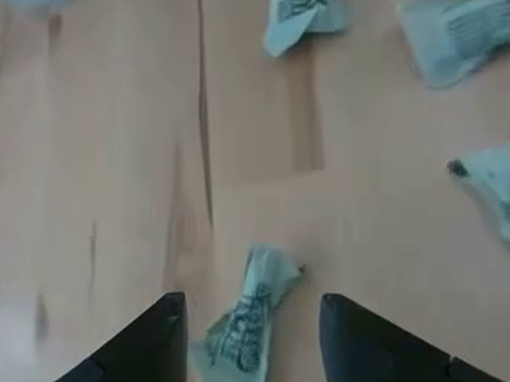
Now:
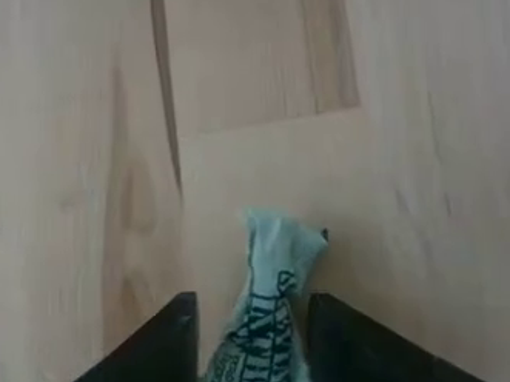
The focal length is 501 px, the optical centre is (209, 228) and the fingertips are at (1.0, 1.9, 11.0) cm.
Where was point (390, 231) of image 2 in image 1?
[341, 254]
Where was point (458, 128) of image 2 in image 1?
[386, 181]
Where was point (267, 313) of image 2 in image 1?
[246, 307]
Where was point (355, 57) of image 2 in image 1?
[322, 135]
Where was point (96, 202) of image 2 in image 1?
[162, 233]
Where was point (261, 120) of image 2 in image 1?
[264, 179]
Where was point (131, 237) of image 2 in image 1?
[182, 256]
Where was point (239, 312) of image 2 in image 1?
[235, 303]
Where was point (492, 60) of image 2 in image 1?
[410, 134]
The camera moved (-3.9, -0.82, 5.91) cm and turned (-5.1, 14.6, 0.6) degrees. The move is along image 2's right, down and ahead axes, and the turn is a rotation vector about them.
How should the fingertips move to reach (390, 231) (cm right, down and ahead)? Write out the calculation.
Same point in image 1: (341, 254)
Lens distortion: small
Without the rotation = (341, 254) rotated by (5.1, -14.6, -0.6) degrees = (210, 208)
Shift in x = 210 - 390 = -180 px
Pixels from centre = 210 - 209 = 1 px
Depth = (focal length * move right - pixels from centre * move ahead) / shift = (501 * (-3.9) - 1 * 5.91) / (-180) = (-1953.9 - 5.91) / (-180) = -1959.81 / (-180) = 10.9 cm
Right of the camera = (x - centre x) * depth / focal length = (390 - 209) * 10.9 / 501 = 3.9 cm
Down from the camera = (y - centre y) * depth / focal length = (231 - 228) * 10.9 / 501 = 0.1 cm
From the fingertips = (right, down, depth) - fingertips = (3.9, 0.1, 10.9) - (1.0, 1.9, 11.0) = (2.9, -1.8, -0.1) cm
If I closed now, would that point be between the fingertips? maybe
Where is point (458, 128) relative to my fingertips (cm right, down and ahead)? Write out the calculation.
Same point in image 1: (386, 181)
Lens distortion: small
Without the rotation = (386, 181) rotated by (5.1, -14.6, -0.6) degrees = (252, 138)
Shift in x = 252 - 458 = -206 px
Pixels from centre = 252 - 209 = 43 px
Depth = (focal length * move right - pixels from centre * move ahead) / shift = (501 * (-3.9) - 43 * 5.91) / (-206) = (-1953.9 - 254.13) / (-206) = -2208.03 / (-206) = 10.7 cm
Right of the camera = (x - centre x) * depth / focal length = (458 - 209) * 10.7 / 501 = 5.3 cm
Down from the camera = (y - centre y) * depth / focal length = (128 - 228) * 10.7 / 501 = -2.1 cm
From the fingertips = (right, down, depth) - fingertips = (5.3, -2.1, 10.7) - (1.0, 1.9, 11.0) = (4.3, -4.0, -0.3) cm
If I closed now, would that point be between the fingertips? no
